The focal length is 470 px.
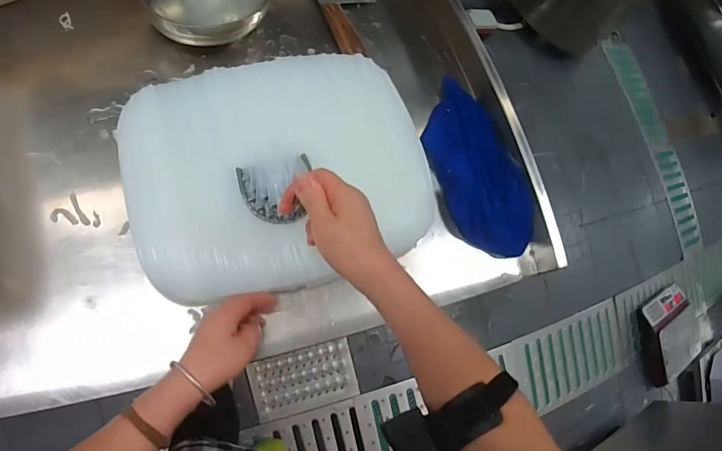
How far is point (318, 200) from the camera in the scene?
0.387 m

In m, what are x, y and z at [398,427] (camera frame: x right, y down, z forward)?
(0.033, 0.150, 0.331)

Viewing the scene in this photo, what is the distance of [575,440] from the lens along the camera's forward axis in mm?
1560

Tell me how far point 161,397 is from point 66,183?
0.284m

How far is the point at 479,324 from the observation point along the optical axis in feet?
4.725

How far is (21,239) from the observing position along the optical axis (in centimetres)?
42.5

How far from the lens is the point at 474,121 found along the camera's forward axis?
648 millimetres

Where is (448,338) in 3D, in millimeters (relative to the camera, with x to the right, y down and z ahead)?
(69, 83, 348)

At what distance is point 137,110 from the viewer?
1.506 ft

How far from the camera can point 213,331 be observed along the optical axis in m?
0.405

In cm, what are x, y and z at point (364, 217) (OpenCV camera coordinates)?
(0.3, -0.7, 38.6)

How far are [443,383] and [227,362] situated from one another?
0.189 metres

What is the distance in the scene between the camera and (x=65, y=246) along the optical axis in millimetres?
441

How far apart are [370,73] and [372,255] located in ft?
0.887

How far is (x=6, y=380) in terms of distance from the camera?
15.01 inches
